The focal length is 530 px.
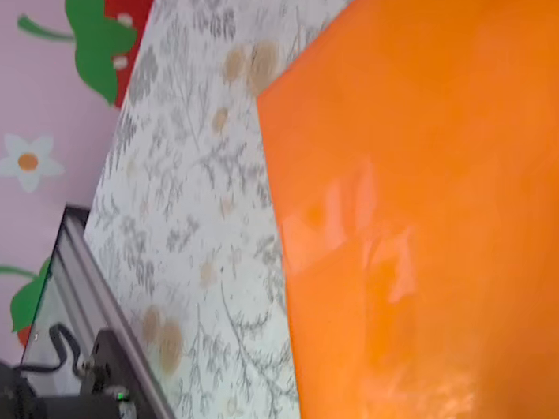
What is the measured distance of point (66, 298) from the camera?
0.625 meters

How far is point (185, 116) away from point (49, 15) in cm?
23.3

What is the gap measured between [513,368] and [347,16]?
4.97 inches

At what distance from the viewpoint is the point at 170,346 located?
0.421 metres

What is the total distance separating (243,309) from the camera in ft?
1.137

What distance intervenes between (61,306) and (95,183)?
140 mm

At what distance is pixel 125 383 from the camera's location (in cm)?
44.5

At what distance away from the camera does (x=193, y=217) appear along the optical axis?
424 mm

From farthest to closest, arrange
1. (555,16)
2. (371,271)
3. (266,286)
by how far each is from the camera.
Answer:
(266,286) > (371,271) > (555,16)

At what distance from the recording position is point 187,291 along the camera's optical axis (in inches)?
16.24

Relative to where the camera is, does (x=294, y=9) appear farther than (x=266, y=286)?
Yes

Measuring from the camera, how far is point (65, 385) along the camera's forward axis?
1.814 ft

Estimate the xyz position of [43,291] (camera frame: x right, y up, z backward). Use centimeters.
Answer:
(-27.3, -9.5, -70.6)

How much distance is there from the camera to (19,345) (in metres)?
0.719

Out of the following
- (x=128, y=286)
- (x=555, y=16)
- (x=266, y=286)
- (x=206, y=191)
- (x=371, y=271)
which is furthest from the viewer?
(x=128, y=286)

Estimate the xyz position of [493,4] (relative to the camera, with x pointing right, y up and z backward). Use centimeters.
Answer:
(6.1, 5.4, -14.3)

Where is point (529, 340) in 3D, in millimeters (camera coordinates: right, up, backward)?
(59, -29, -115)

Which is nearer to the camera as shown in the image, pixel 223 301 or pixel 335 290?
pixel 335 290

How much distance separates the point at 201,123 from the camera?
17.38 inches

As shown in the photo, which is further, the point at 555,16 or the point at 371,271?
the point at 371,271

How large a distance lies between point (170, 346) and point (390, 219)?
0.993 ft

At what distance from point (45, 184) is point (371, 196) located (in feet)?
1.882

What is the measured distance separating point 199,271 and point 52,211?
0.340m
